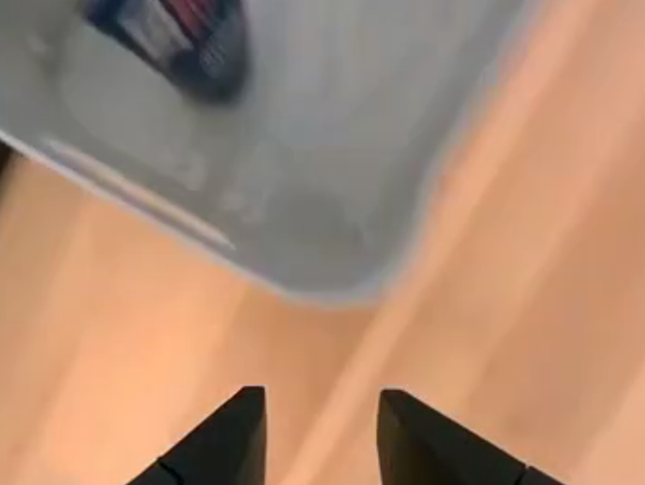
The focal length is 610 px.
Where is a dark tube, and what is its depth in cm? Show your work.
Location: (176, 15)
Opposite edges: (107, 35), (247, 35)
Size in pixels = 247 - 107 = 140 px
Physical size ~ 4.9 cm
Distance from the camera = focal length * physical size / size in pixels = 610 * 4.9 / 140 = 21.4 cm
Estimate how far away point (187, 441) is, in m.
0.081
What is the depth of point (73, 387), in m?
0.232
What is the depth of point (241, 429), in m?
0.085
